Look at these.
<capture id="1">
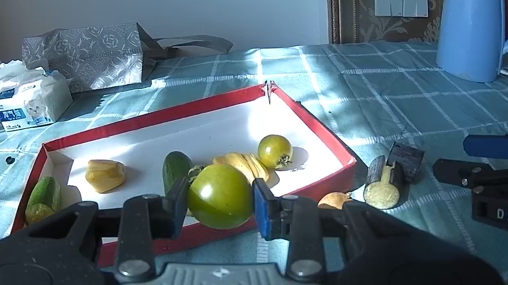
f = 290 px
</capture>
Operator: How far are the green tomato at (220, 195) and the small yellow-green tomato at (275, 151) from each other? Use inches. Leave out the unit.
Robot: 5.9
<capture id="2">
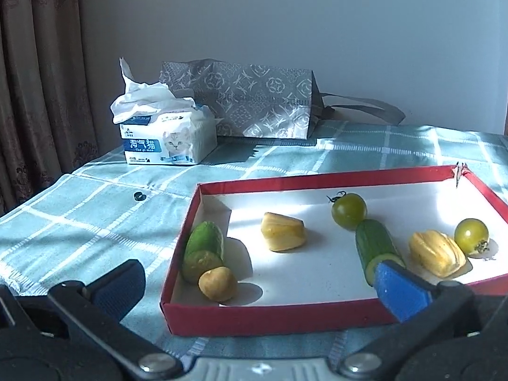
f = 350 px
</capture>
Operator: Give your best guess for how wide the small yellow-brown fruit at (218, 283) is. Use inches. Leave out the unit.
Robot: 1.1
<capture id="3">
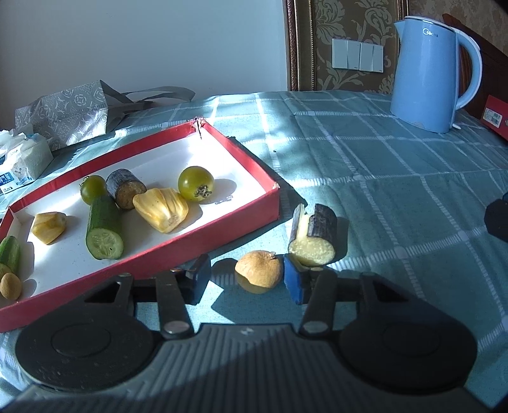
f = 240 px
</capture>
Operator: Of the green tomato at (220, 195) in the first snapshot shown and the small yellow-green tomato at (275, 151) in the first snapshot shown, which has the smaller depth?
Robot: green tomato
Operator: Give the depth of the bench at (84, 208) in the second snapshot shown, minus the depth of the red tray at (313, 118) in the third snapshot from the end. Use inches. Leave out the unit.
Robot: 4.5
